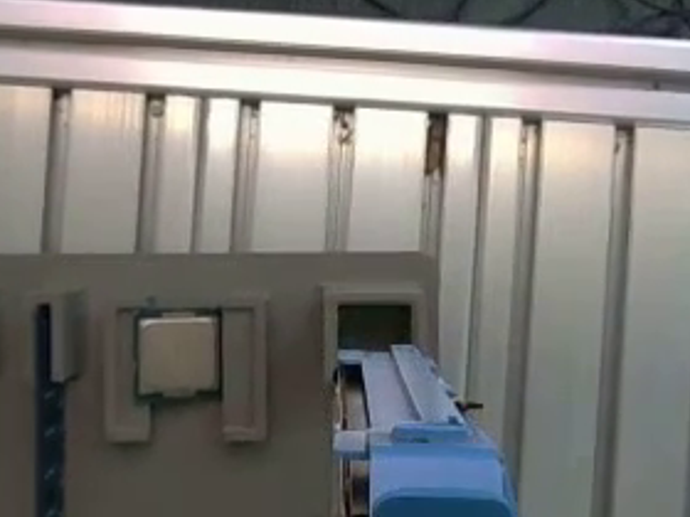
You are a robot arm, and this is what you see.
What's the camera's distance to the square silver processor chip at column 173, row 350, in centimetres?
~39.8 cm
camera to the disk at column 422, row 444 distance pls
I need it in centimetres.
~14.0 cm
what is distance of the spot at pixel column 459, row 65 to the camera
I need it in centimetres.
~41.3 cm
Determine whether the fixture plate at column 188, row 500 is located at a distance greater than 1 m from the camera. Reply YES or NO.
NO
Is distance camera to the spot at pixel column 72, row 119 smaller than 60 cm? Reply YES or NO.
YES
